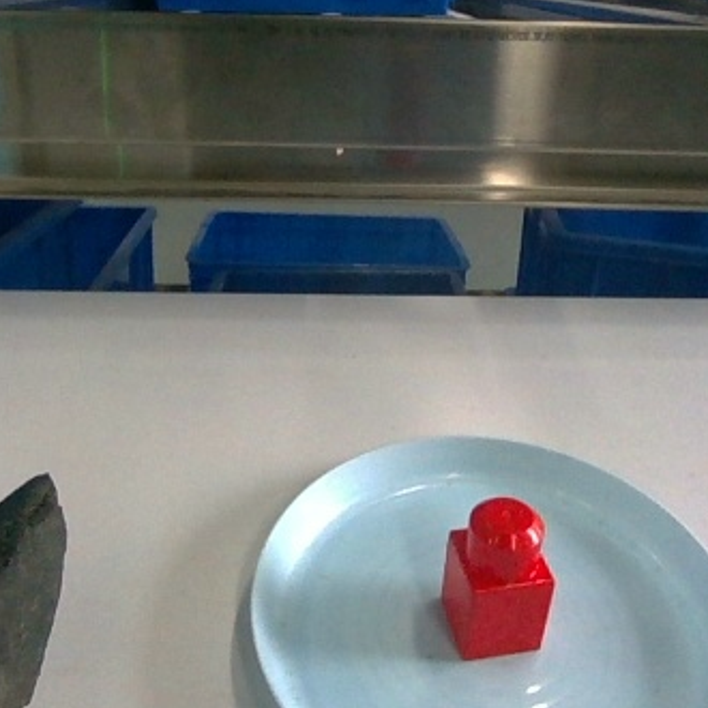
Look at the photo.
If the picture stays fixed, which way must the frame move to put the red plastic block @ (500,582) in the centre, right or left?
right

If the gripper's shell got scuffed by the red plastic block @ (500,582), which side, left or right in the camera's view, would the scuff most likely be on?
right

